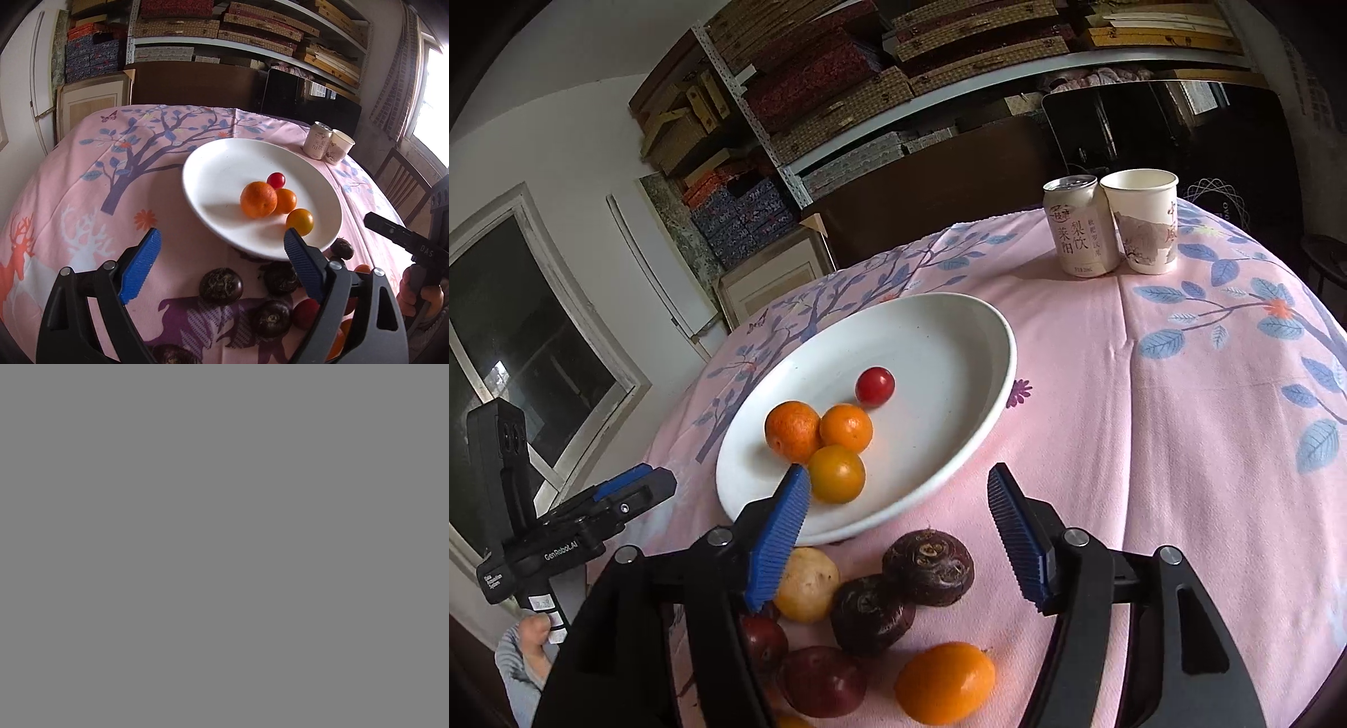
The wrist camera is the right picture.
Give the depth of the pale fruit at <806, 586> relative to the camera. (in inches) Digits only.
5.7
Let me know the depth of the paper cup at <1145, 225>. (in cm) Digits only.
20.7
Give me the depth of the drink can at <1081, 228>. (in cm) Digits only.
24.9
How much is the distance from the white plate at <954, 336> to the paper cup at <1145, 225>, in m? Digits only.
0.195
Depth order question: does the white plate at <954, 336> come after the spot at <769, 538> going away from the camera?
yep
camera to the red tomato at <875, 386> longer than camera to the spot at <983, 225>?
nope
